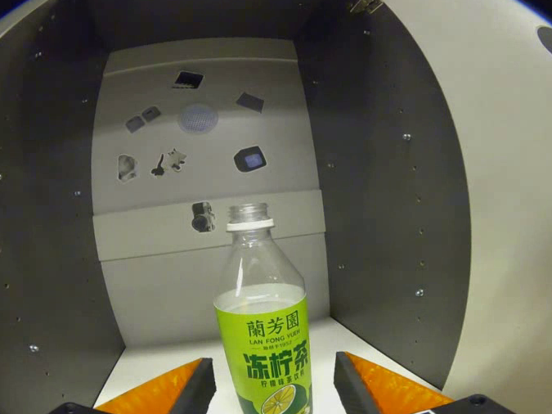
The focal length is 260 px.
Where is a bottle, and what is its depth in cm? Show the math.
Pixel: (262, 296)
Endpoints: (219, 320), (307, 315)
Size in the image = √((307 - 219)² + (320 - 315)²) = 88 px
Physical size ≈ 5.4 cm
Depth = focal length × physical size / size in the image = 260 × 5.4 / 88 = 16.0 cm
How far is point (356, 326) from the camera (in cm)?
34.5
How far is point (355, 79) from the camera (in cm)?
24.7
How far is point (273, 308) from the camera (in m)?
0.146
